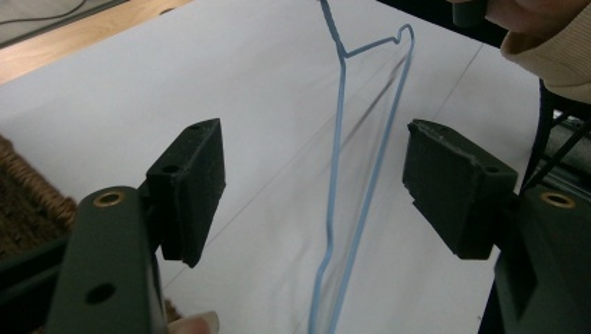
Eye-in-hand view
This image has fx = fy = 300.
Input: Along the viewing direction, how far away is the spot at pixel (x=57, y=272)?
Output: 6.5 centimeters
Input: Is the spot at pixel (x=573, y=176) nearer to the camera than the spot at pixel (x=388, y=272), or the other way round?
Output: The spot at pixel (x=388, y=272)
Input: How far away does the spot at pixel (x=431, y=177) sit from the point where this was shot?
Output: 9.8 centimeters
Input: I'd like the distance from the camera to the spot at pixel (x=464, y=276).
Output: 24.7 centimeters
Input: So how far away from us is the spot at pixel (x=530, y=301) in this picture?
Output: 6.0 centimeters
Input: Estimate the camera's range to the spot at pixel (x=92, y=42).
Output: 41.0 centimeters
